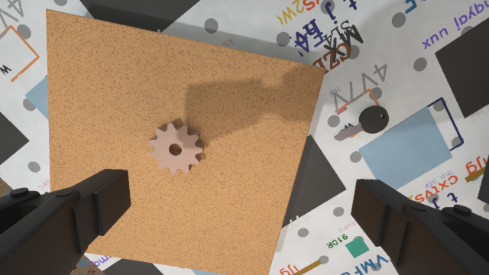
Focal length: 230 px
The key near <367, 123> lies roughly 14.1 cm from the fingertips.
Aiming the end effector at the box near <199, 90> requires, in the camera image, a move up.
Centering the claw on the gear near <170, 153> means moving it 5.0 cm to the left and 0.2 cm up.
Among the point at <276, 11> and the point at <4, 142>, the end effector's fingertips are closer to the point at <276, 11>.
